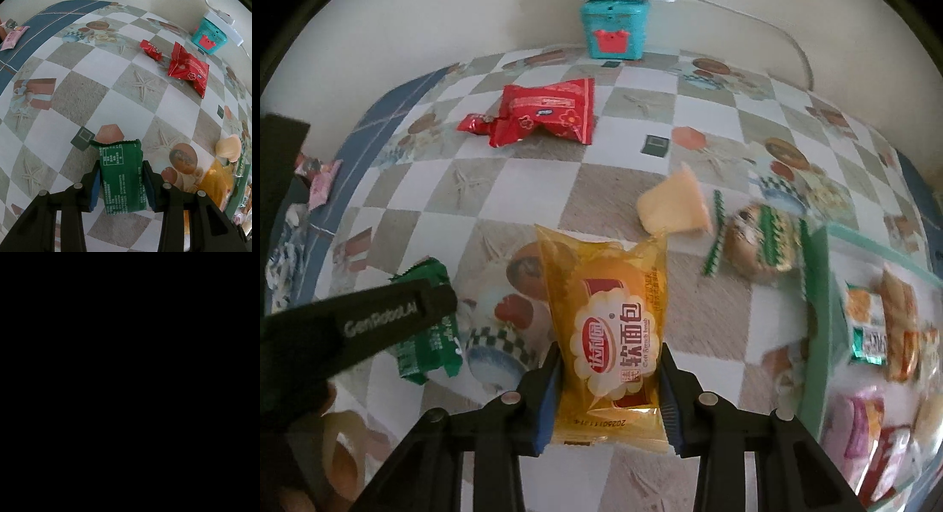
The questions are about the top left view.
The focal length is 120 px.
camera to the checkered bench @ (86, 97) distance pls
No need to be exact.
Answer:
14cm
Estimate how far the big red packet @ (189, 71) lies from the yellow bread bag @ (217, 180) in the physical scene. No need to be exact.
Answer:
17cm
farther from camera: the green snack packet @ (121, 178) or the yellow bread bag @ (217, 180)?
Answer:
the yellow bread bag
